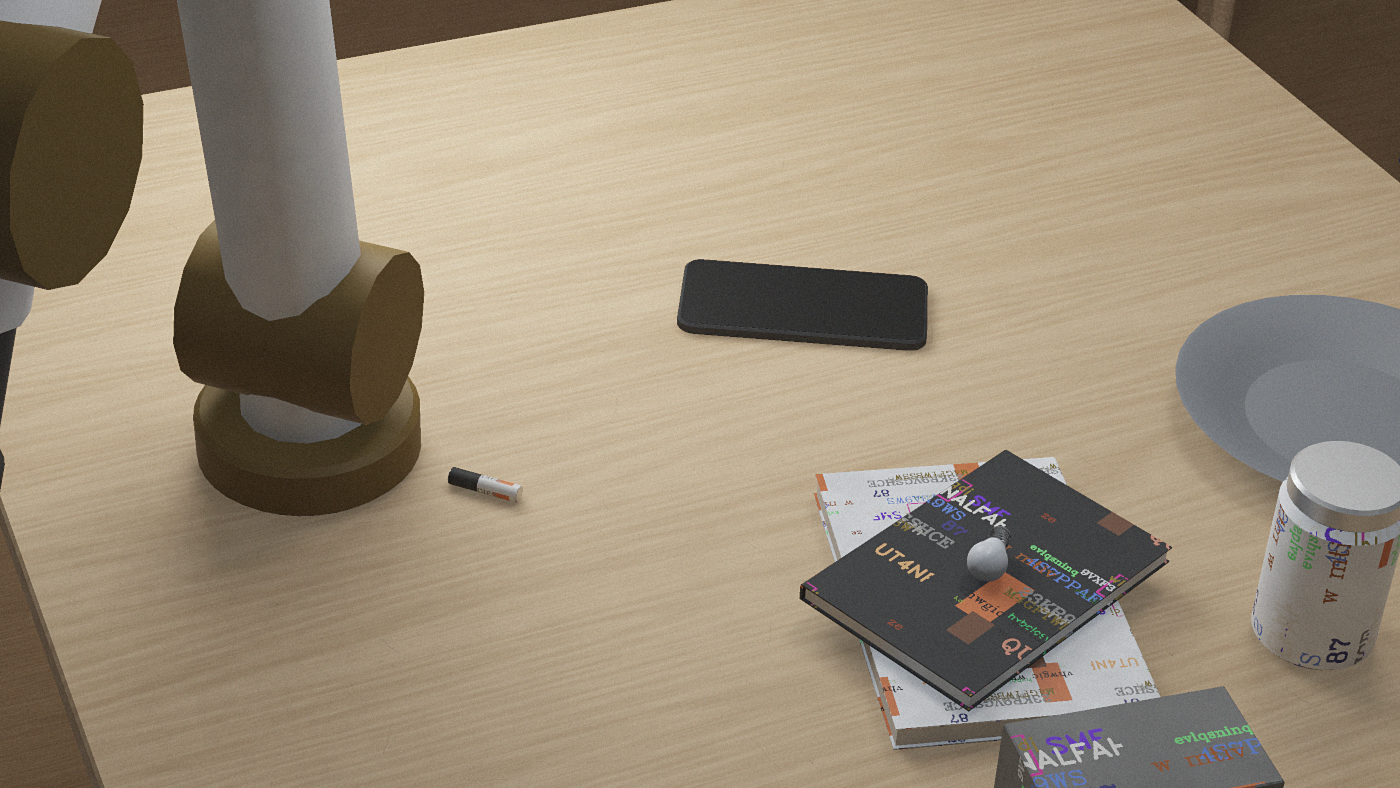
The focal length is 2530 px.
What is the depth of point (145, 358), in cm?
157.4
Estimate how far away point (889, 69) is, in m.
1.903
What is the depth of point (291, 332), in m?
1.398
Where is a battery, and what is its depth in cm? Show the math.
Position in the image: (485, 484)
Edge pixels: (448, 474), (521, 494)
Size in pixels = √((521 - 448)² + (494 - 474)²) = 76 px
Real size ≈ 4.6 cm
Depth = focal length × real size / size in pixels = 2530 × 4.6 / 76 = 153.1 cm
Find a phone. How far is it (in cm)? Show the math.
Position in the image: (803, 304)
Edge pixels: (680, 295), (926, 314)
Size in pixels = √((926 - 680)² + (314 - 295)²) = 247 px
Real size ≈ 15.9 cm
Depth = focal length × real size / size in pixels = 2530 × 15.9 / 247 = 162.9 cm
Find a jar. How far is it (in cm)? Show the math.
Position in the image: (1330, 556)
Edge pixels: (1306, 667), (1357, 443)
Size in pixels = √((1357 - 1306)² + (667 - 443)²) = 230 px
Real size ≈ 12.5 cm
Depth = focal length × real size / size in pixels = 2530 × 12.5 / 230 = 137.5 cm
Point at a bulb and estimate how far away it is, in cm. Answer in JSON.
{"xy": [990, 555], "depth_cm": 138.1}
